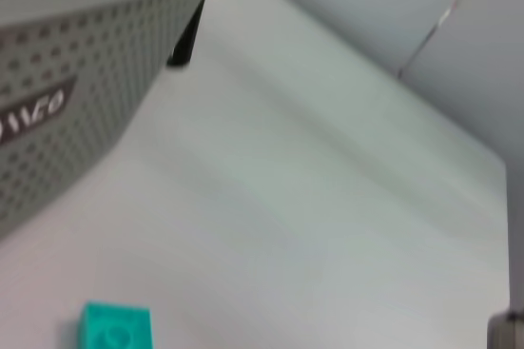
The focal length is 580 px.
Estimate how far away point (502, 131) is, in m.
0.89
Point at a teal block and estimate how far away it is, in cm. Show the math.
Position in the image: (115, 332)
Endpoints: (80, 338), (152, 340)
Span in the image = √((152 - 80)² + (340 - 338)²) = 72 px
Real span ≈ 3.2 cm
Distance from the camera = focal length · real span / span in the image = 580 · 3.2 / 72 = 25.8 cm
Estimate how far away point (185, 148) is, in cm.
42.7
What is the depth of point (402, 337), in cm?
40.4
